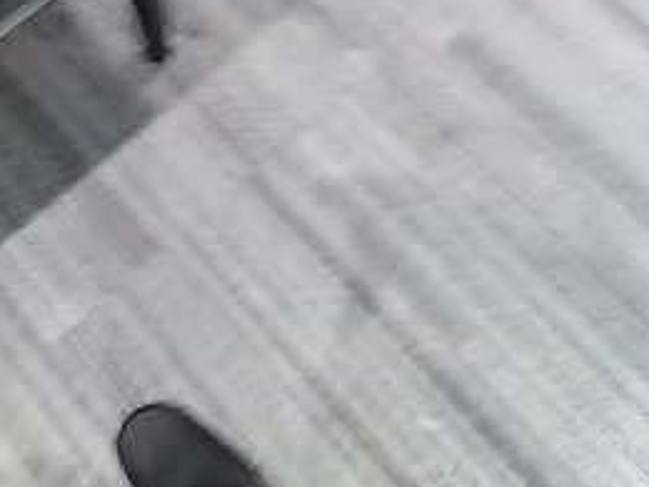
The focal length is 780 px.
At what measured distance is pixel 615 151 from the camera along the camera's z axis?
2.175 feet

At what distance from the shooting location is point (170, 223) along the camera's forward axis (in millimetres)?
611

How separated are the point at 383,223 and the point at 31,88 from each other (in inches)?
12.17

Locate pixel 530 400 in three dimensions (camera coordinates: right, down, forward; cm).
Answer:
(14.2, 10.8, 61.3)

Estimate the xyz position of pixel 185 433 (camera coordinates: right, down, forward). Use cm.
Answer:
(-9.9, 13.3, 57.0)

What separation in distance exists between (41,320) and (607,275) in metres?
0.427

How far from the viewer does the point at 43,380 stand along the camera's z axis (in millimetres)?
575

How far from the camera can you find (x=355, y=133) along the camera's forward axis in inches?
25.36

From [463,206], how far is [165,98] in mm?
252

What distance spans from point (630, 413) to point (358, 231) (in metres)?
0.224

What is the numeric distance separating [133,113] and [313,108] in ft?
0.488

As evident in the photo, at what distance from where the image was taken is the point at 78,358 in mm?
581

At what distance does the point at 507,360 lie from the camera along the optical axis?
0.618 m

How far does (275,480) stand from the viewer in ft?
1.909

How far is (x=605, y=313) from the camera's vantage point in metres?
0.633

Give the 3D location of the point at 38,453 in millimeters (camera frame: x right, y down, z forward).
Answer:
(-206, 150, 566)

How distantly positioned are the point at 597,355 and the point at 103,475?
36.6cm

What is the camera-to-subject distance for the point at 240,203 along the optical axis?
62.1 centimetres
